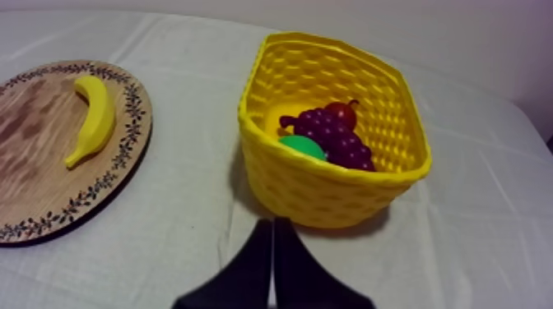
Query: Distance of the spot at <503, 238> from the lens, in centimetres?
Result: Its depth is about 35.3 cm.
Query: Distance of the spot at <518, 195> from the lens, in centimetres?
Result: Its depth is about 42.6 cm.
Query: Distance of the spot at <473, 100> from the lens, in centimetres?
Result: Its depth is about 60.9 cm.
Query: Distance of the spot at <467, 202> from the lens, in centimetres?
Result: Its depth is about 38.6 cm.
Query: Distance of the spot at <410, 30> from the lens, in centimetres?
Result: Its depth is about 59.5 cm.
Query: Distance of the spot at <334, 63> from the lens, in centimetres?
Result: Its depth is about 39.4 cm.
